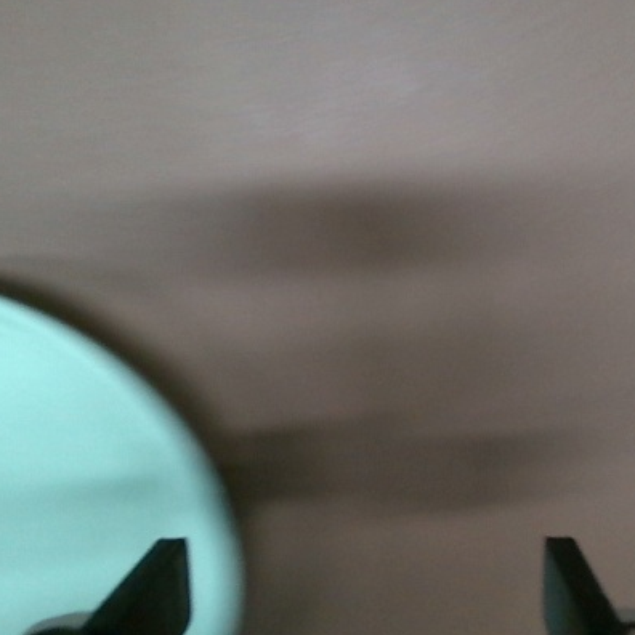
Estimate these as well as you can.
[request] What is the Euclidean distance from the gripper fingertips to the green plate located at (34,521) in m?
[reply] 0.128 m
